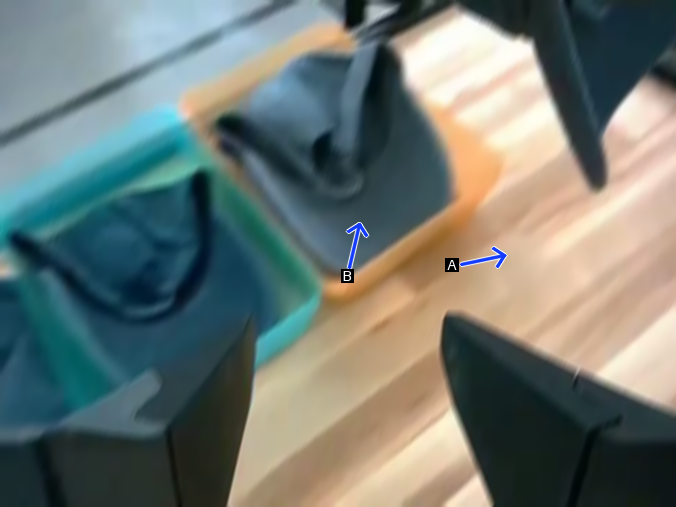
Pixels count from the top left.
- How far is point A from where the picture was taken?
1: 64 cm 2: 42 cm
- 2
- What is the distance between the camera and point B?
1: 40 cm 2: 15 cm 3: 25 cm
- 1
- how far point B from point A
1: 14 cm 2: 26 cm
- 1
